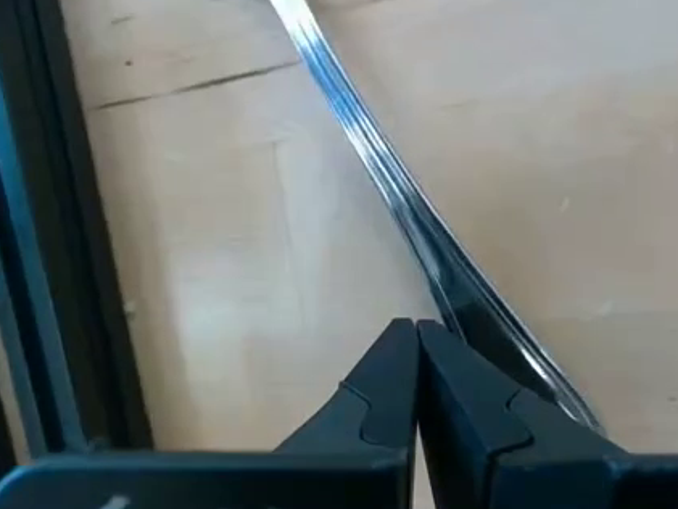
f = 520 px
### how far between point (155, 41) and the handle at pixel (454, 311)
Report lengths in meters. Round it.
About 0.10 meters, straight-line.

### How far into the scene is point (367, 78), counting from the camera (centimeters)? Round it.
Roughly 12 centimeters.

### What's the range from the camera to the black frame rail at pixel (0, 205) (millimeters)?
Approximately 135 millimeters.

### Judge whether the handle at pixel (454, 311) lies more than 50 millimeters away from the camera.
Yes

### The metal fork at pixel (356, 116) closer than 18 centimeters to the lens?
Yes

